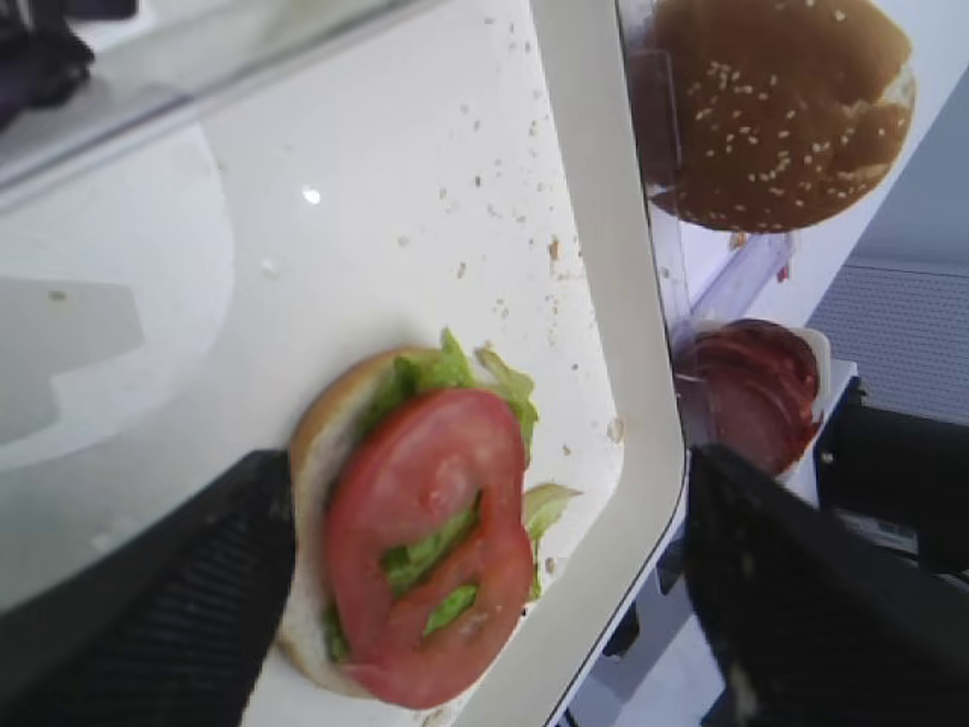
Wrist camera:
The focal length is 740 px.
> What's the offset between my fingertips and the tray located at 379,200, per axis of my own frame (m)? Number only. Use signs: + is right and up and forward.
-0.028, +0.031, +0.087
